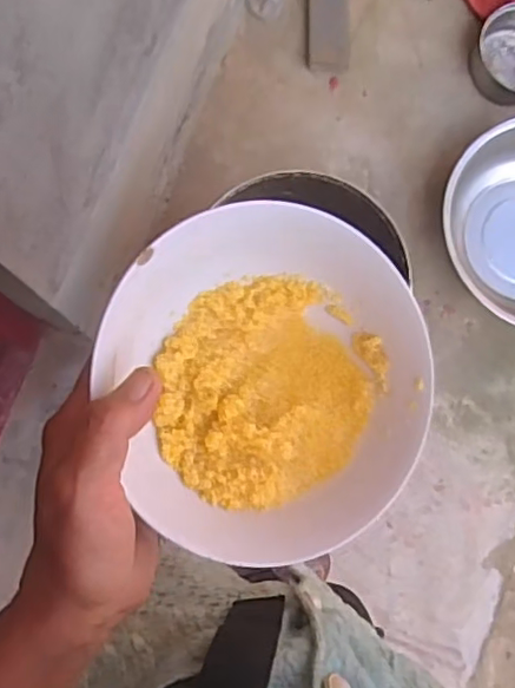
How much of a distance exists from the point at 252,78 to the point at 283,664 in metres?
1.08

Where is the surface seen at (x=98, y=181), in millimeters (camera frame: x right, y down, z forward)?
(-183, -187, 788)

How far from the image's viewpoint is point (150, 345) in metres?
0.32

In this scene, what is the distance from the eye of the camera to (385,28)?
127.5 centimetres

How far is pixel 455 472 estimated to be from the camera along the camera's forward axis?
3.952 feet

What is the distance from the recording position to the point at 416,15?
4.200ft

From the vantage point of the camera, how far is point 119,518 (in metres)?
0.27

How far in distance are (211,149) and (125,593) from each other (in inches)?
40.49

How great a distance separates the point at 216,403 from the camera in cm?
32.7

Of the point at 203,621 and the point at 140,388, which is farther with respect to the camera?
the point at 203,621

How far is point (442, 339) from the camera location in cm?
121.7

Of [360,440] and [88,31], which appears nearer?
[360,440]

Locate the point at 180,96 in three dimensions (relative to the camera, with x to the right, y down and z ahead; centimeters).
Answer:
(-11.7, -37.7, 104.6)

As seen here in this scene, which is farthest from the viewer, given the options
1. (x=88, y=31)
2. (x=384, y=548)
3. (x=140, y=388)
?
(x=384, y=548)

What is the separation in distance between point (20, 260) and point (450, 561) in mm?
913

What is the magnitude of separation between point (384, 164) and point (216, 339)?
976 millimetres

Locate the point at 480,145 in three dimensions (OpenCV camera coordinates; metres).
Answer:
(0.370, -0.329, 1.143)

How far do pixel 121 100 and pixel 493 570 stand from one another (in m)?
1.00

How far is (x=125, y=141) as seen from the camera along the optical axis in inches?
32.73

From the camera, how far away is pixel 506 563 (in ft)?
4.05

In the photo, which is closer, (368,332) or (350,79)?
(368,332)

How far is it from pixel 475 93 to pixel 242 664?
1.18 m

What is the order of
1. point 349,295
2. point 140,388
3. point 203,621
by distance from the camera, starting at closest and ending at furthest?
point 140,388, point 349,295, point 203,621
